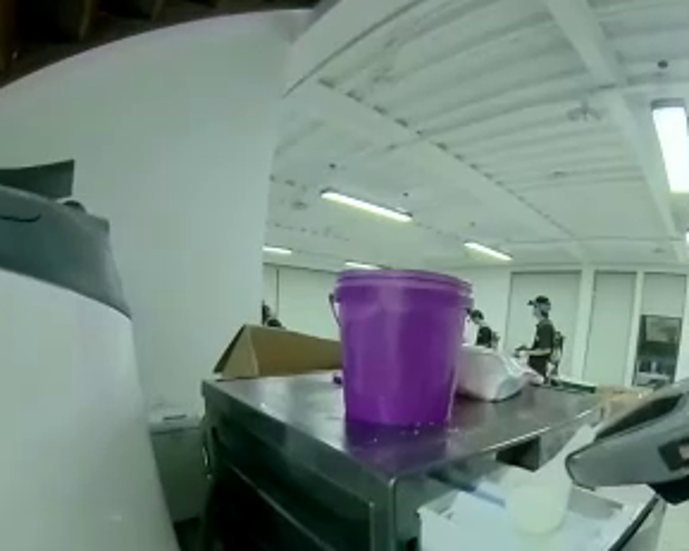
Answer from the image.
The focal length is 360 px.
Query: what is distance of the bucket to the camera
A rough figure will do. Spell it out. Don't guess: give "can't see it" if it isn't shown.
Result: three hundred seventy-four millimetres
Query: How much more depth does the surface at column 594, row 421 have than the surface at column 385, row 347? A rough figure will do. Spell it out.
Result: sixty-five millimetres
Query: How far from the camera would you say the surface at column 656, row 487 is? A rough figure will do. Spell it out.
Result: one hundred forty-four millimetres
